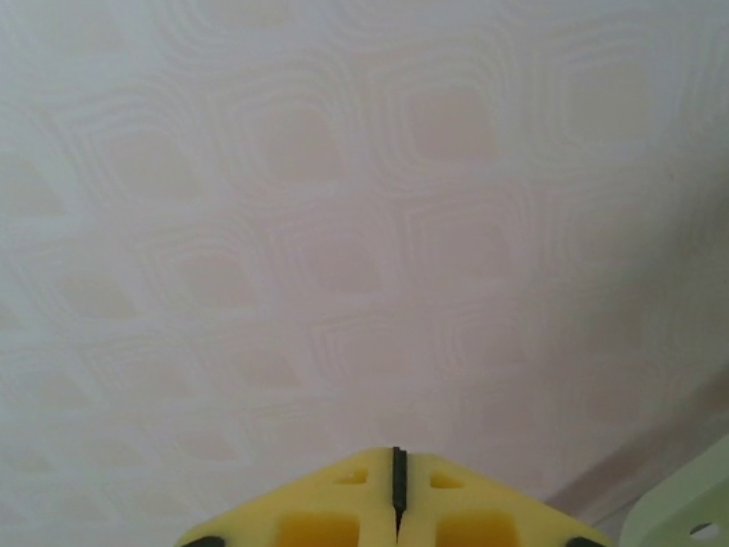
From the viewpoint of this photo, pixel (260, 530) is 6.7 cm away.
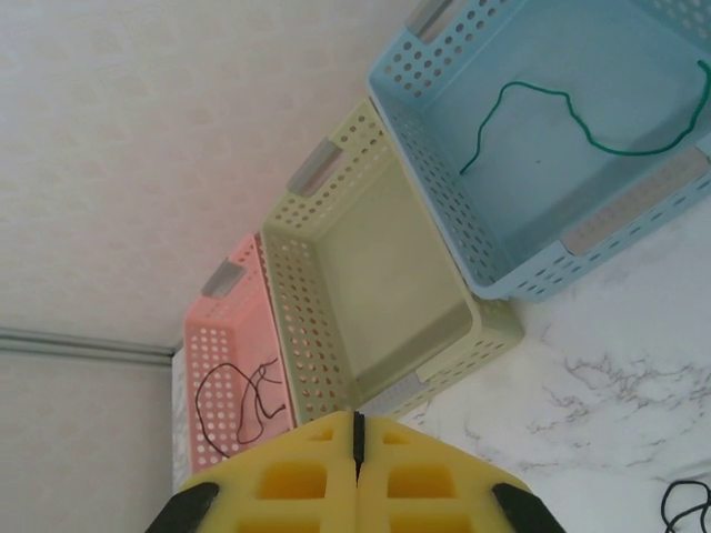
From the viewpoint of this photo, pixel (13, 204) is 52.3 cm away.
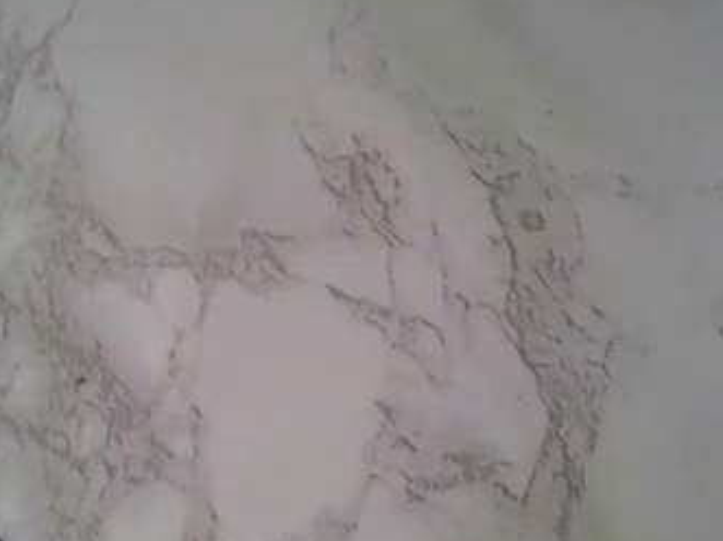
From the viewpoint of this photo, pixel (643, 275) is 14.9 cm away.
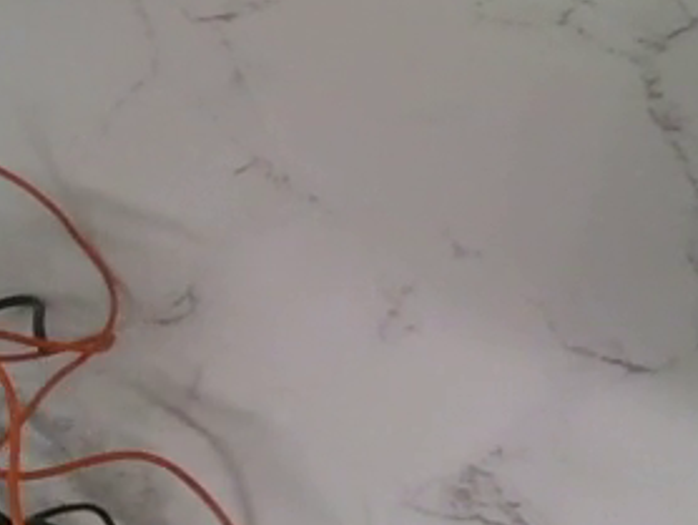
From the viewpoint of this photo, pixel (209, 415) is 22.7 cm away.
